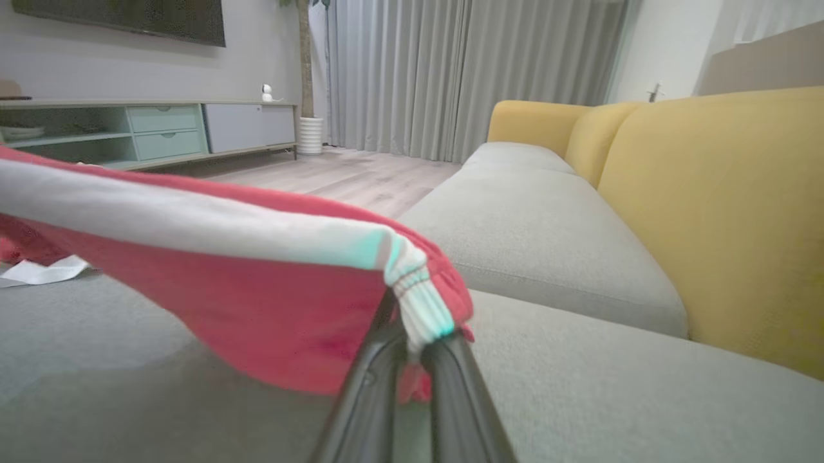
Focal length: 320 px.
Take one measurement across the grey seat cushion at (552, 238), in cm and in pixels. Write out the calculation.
Real span ≈ 50.3 cm
Opposite edges: (414, 205), (657, 263)
Span in pixels = √((657 − 414)² + (263 − 205)²) = 250 px
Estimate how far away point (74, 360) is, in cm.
22.9
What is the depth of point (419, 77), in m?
3.434
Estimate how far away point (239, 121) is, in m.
2.298
